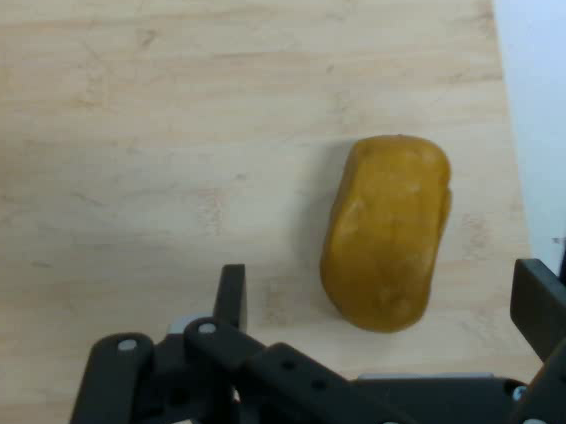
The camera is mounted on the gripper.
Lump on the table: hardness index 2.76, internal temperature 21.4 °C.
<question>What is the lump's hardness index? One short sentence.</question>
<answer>The lump's hardness index is 2.76.</answer>
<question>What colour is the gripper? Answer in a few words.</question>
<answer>Mostly black.</answer>
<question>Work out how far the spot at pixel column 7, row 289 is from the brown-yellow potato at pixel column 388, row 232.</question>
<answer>170mm</answer>
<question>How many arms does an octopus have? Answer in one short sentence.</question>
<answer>An octopus has eight arms.</answer>
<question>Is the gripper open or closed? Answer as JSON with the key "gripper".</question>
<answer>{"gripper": "open"}</answer>
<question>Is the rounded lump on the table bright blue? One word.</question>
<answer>No</answer>
